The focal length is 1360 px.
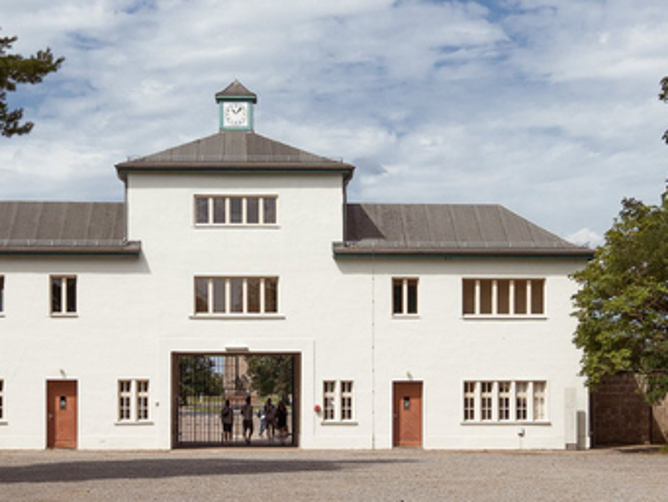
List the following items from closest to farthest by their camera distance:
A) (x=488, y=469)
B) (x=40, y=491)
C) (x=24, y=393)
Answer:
(x=40, y=491)
(x=488, y=469)
(x=24, y=393)

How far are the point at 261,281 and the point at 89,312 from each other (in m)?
5.09

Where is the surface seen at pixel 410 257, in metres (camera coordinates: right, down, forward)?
(2.21, 0.19, 40.12)

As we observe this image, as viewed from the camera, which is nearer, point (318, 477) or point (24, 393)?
point (318, 477)

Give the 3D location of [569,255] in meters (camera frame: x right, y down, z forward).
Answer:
(6.87, 0.12, 40.62)

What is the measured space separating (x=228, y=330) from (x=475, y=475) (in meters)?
16.0

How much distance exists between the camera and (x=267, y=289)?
131 feet

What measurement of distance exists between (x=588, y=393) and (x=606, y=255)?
4.21m

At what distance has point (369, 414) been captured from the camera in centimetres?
3985

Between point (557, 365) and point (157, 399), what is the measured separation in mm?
11713

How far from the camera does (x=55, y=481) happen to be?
22.7 m

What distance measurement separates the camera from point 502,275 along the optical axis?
40.6 metres

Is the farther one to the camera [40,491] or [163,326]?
[163,326]

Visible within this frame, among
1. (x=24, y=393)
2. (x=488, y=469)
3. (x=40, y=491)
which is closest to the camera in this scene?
(x=40, y=491)

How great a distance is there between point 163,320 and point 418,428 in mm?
8042

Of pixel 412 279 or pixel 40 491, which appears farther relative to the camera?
pixel 412 279

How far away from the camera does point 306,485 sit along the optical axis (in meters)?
21.5

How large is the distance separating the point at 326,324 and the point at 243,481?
17.4m

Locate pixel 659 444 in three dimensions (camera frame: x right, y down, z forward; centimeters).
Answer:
(973, 576, 4221)

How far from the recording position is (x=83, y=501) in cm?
1824

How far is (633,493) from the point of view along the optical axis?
19928 millimetres

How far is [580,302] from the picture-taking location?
39.6 meters

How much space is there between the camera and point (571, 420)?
40.5 m
